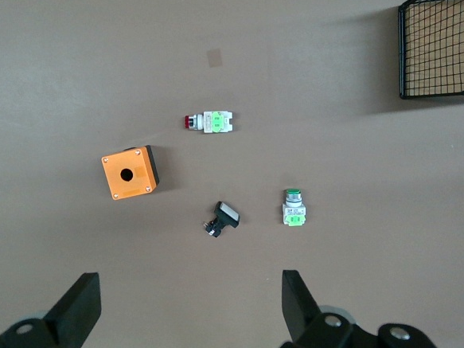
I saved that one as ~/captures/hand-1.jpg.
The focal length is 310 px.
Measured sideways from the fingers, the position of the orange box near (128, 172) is 133mm left.
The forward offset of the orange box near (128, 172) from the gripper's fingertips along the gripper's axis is 362mm.
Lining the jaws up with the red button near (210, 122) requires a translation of 6mm right and 95mm up.
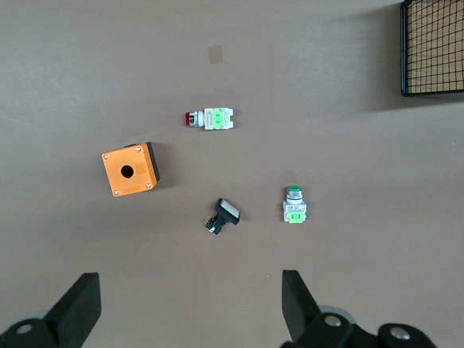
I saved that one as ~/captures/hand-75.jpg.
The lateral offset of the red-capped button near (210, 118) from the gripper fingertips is 6mm right.
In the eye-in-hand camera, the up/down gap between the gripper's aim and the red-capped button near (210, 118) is 102mm up.
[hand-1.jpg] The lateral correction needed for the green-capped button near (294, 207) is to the right.
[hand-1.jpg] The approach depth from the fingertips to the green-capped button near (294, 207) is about 387mm.
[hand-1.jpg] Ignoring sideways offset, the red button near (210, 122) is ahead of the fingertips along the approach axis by 380mm.
